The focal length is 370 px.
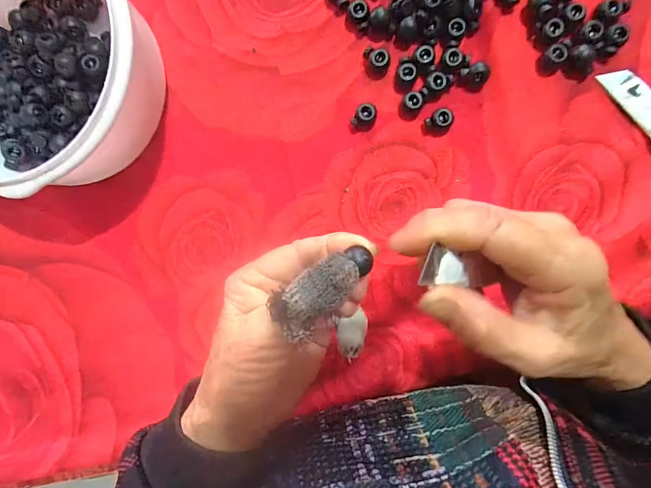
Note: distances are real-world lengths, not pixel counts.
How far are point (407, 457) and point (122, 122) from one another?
28.4cm

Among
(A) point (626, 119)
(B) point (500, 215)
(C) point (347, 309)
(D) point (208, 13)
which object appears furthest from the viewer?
(D) point (208, 13)

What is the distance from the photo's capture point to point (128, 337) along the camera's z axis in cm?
29.0

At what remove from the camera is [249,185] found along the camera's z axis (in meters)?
0.28

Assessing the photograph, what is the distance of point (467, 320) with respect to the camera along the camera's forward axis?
15.5cm

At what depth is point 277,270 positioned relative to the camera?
0.666ft

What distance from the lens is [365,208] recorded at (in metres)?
0.28

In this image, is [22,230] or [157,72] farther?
[22,230]

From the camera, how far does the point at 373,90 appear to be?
0.888 ft

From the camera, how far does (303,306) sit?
7.04 inches

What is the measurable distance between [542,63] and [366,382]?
0.25 metres

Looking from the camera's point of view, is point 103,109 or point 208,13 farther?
point 208,13

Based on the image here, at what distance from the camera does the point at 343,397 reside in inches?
10.78

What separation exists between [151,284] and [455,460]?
0.24m

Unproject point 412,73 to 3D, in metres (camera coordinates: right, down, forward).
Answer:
(0.060, -0.118, 0.258)

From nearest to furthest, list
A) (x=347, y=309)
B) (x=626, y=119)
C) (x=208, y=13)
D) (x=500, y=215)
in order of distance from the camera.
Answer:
(x=500, y=215)
(x=347, y=309)
(x=626, y=119)
(x=208, y=13)

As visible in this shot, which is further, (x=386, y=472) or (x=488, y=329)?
(x=386, y=472)

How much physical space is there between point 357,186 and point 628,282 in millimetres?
196

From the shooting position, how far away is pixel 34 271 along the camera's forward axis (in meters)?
0.30

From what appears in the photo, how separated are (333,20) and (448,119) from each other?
0.11 m

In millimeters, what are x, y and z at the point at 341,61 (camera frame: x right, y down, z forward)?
(12, -133, 271)

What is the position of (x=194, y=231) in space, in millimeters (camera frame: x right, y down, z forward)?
(-101, -10, 285)

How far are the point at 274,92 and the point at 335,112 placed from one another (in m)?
0.05
